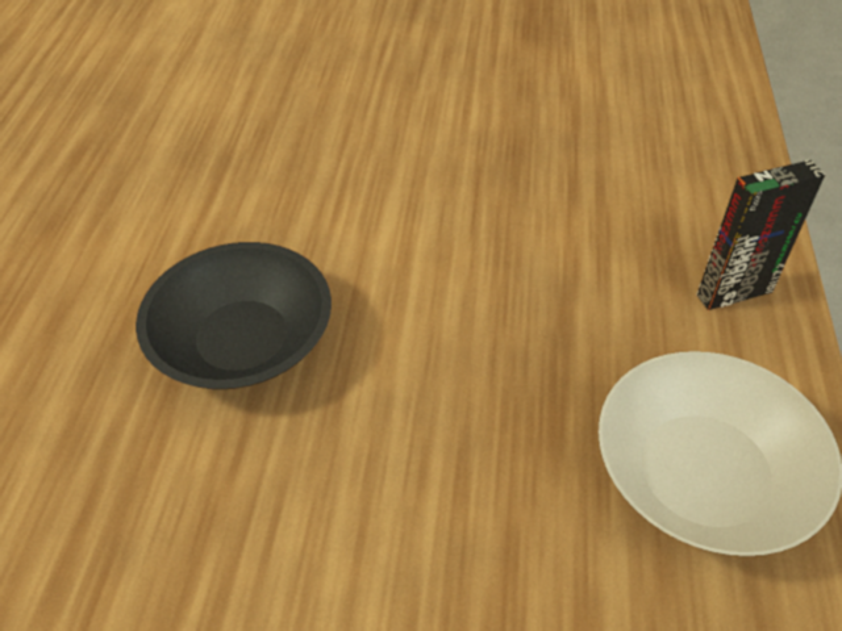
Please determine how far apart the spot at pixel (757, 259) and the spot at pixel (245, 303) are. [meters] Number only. 0.220
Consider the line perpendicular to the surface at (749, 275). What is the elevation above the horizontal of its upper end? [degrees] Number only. 0
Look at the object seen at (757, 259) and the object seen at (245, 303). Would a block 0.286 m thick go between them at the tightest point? no
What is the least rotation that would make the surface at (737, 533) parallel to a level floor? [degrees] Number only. 38
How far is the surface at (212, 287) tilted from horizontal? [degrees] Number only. 40
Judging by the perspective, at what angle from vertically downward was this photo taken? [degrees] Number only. 41
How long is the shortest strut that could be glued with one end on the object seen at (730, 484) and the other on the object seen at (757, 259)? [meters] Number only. 0.042
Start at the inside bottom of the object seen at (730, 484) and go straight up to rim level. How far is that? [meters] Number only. 0.017
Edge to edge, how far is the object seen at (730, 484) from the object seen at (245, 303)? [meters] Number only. 0.113
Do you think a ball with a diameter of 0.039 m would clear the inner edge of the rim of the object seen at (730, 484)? yes
